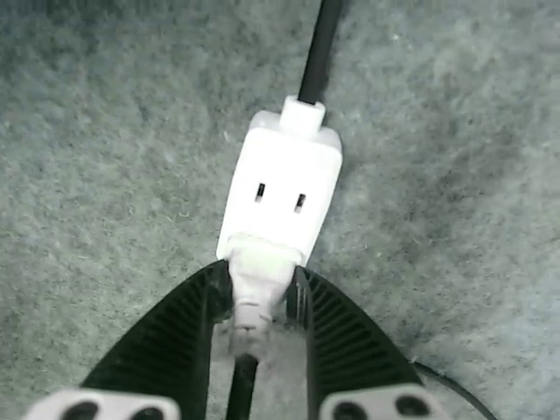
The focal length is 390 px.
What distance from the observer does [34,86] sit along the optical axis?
0.116 meters

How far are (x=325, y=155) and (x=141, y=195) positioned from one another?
2.50 inches

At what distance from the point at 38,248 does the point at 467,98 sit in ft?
0.506

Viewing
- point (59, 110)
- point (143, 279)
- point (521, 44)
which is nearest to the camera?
point (521, 44)

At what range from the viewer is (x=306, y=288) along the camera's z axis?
114 mm

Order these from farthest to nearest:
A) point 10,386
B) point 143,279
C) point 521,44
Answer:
point 10,386
point 143,279
point 521,44

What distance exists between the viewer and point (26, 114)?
0.121 metres

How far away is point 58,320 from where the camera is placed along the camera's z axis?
0.169m

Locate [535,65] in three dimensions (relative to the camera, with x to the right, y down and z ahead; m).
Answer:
(0.060, -0.035, 0.096)

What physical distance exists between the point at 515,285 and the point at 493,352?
30mm

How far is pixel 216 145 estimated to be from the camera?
117mm

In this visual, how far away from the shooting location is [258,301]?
4.64 inches

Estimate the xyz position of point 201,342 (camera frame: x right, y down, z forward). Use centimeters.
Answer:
(-2.1, 3.2, 9.6)

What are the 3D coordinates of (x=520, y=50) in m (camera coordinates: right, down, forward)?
(0.055, -0.038, 0.095)

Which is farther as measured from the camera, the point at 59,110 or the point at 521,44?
the point at 59,110

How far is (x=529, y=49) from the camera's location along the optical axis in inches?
3.71

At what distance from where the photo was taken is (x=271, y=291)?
119 mm

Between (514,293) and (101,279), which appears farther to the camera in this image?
(101,279)

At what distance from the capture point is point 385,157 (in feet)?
0.361

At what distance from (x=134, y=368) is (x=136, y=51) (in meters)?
0.080

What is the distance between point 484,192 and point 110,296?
0.138 meters

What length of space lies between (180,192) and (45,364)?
0.126 m

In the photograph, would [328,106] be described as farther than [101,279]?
No
